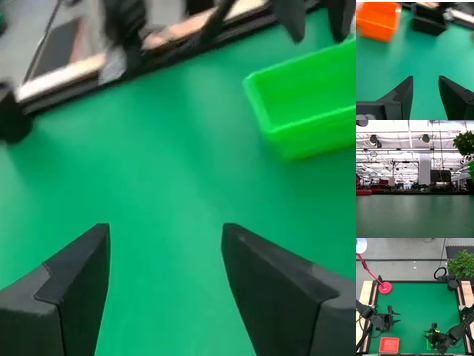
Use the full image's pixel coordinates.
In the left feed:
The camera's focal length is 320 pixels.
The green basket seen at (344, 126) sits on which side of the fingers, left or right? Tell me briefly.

Right, judging by the image.

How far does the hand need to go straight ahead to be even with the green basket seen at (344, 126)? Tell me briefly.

Around 25.0 cm forward.

